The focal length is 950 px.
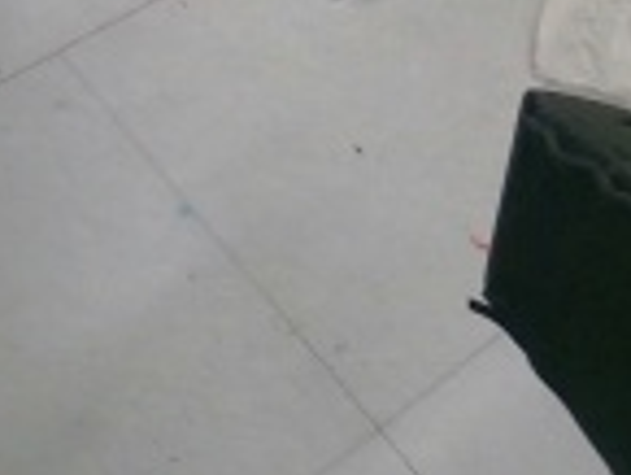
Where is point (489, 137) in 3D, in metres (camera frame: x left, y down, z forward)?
(-0.032, -0.019, 0.193)

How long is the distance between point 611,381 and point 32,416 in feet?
0.297

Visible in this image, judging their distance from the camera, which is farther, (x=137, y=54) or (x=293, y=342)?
(x=137, y=54)

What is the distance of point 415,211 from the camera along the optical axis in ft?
0.597

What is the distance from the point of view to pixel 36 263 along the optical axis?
16.0 centimetres

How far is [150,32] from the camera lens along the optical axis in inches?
7.43

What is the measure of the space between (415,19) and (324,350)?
7.7cm

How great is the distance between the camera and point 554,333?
0.101 metres

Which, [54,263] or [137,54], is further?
[137,54]

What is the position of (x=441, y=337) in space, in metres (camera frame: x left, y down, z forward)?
(-0.020, 0.017, 0.171)

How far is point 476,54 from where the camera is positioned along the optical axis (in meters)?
0.203

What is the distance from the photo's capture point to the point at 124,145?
0.175 meters

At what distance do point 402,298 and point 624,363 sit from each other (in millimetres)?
82

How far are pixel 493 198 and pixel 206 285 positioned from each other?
57 mm

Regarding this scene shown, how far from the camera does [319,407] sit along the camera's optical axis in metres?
0.160

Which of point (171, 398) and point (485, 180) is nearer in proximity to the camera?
point (171, 398)

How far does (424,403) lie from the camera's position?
16.4 cm

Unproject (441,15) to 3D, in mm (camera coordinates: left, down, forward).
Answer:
(-25, -46, 206)

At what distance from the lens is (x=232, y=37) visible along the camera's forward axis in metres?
0.193

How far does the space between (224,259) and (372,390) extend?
34mm
